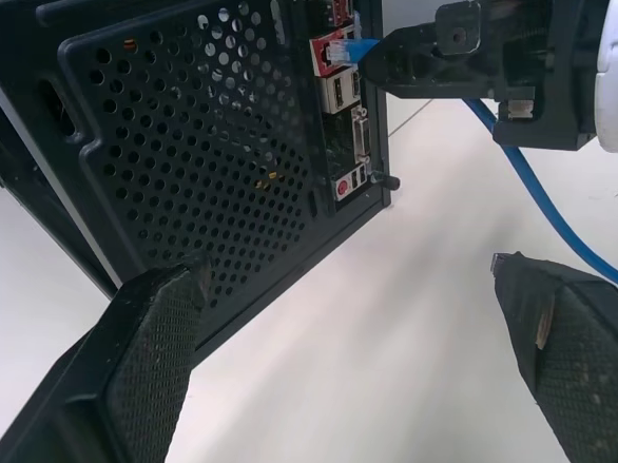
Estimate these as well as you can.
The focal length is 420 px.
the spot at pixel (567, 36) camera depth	113 mm
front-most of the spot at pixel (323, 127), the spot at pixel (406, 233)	The spot at pixel (323, 127)
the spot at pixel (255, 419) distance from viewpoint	195 mm
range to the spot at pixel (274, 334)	235 mm
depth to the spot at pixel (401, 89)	176 mm
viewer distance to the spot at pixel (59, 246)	331 mm
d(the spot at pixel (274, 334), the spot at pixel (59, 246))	208 mm
